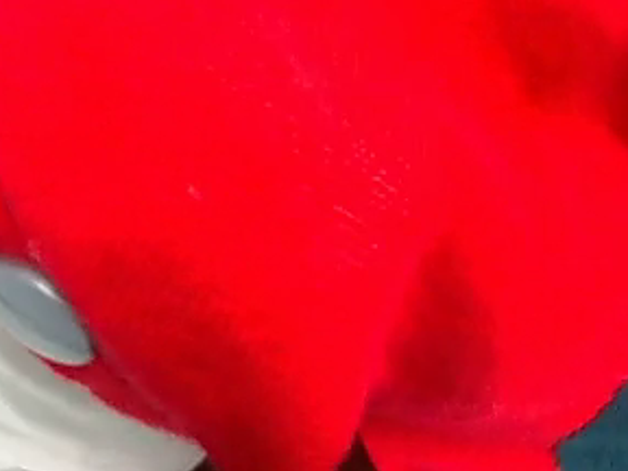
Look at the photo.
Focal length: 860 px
The camera sees the spot at pixel (515, 197) at a depth of 125 mm.
Of the spot at pixel (306, 116) and the spot at pixel (517, 461), the camera is closer to the spot at pixel (306, 116).
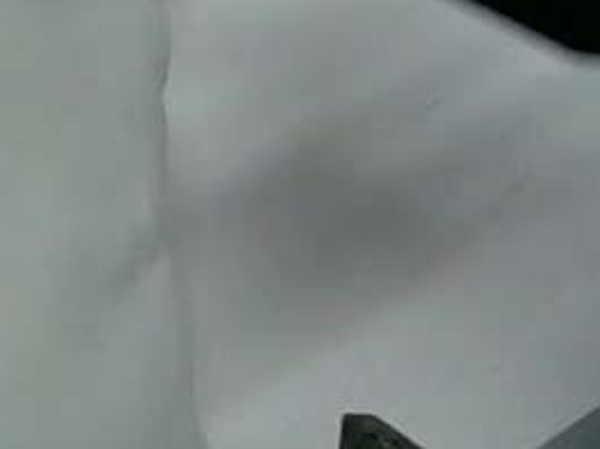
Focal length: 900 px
The camera sees the spot at pixel (359, 217) at a depth of 395 mm.
Of the spot at pixel (30, 411) and the spot at pixel (197, 260), the camera is closer to the spot at pixel (30, 411).
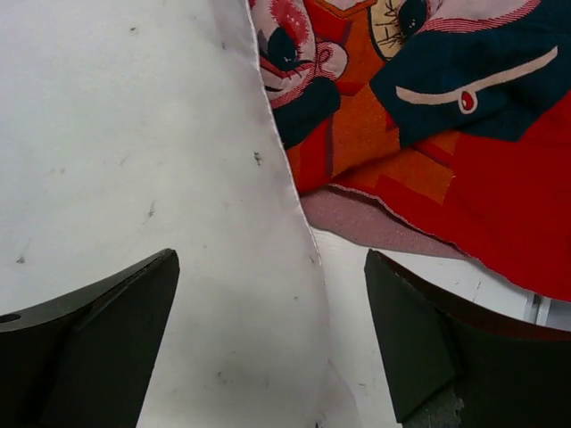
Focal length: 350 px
The camera sees the spot at pixel (304, 390) at a depth of 243 mm.
Of the spot at pixel (109, 247) and the spot at pixel (274, 384), the camera is closer to the spot at pixel (109, 247).
